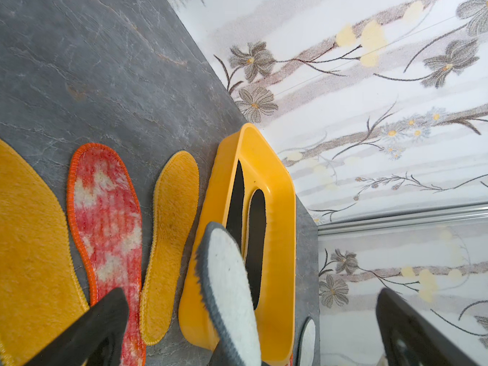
Left of the end effector or right of it, where's the orange-yellow insole at pixel 176,188?
left

How far must the arm move sideways so the gripper is aligned with the black insole at pixel 256,209 (mm)? Number only. Use signs: + is right.
+6

Is the gap between the fingertips and the felt insole at pixel 104,214 smaller than 400 millimetres? Answer yes or no.
yes

